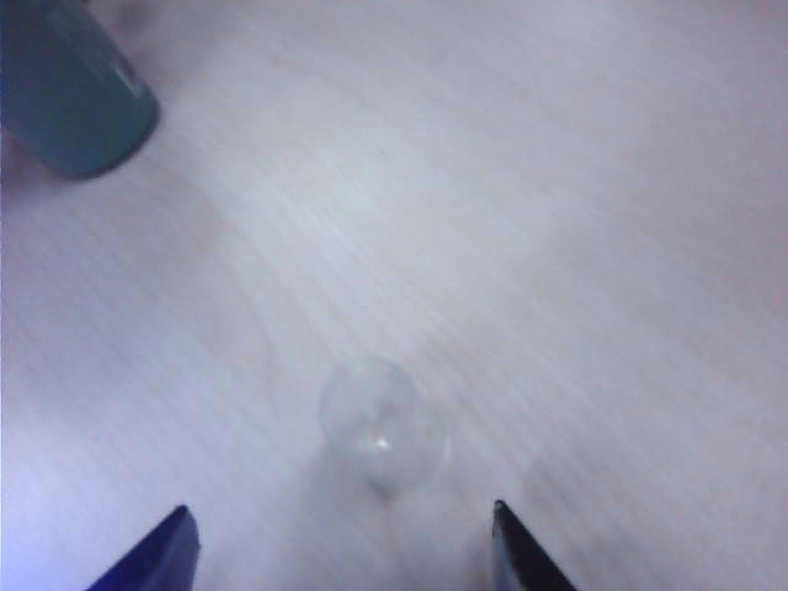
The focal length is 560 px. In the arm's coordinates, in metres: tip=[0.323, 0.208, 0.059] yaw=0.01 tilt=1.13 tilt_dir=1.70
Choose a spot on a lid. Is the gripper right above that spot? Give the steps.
Lid: pixel (382, 422)
Where the gripper would land: (392, 540)
Offset right in the picture ~ -0.003 m
Offset up in the picture ~ 0.026 m
Picture right, in the arm's axes = (cos(yaw), sin(yaw)) = (cos(0.01), sin(0.01)) = (1.000, 0.010)
Picture up, in the arm's axes = (-sin(yaw), cos(yaw)) = (-0.010, 1.000)
Move = offset right * picture right + offset up * picture up = -0.003 * (1.000, 0.010) + 0.026 * (-0.010, 1.000) = (-0.003, 0.026) m
Target = tip + move = (0.323, 0.208) + (-0.003, 0.026) = (0.320, 0.234) m
Distance to move = sqrt((-0.003)**2 + 0.026**2) = 0.026 m
Lined up (within 0.02 m)? 0.026 >= 0.02, so no
